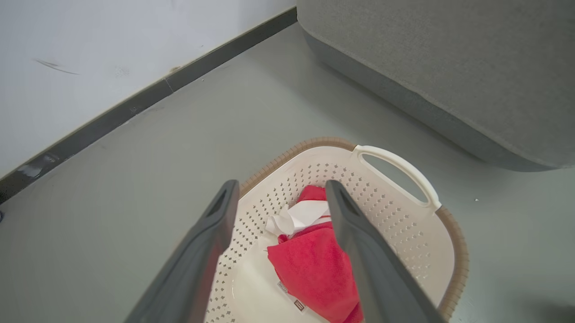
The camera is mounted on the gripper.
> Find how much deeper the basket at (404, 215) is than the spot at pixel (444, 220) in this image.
Approximately 4.7 centimetres.
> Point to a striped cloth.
I don't see a striped cloth.
